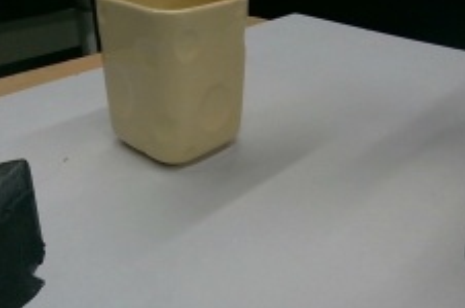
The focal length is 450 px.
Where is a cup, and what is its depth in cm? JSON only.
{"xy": [173, 70], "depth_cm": 27.7}
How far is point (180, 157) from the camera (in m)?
0.314
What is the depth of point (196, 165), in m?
0.330
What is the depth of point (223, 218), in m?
0.280
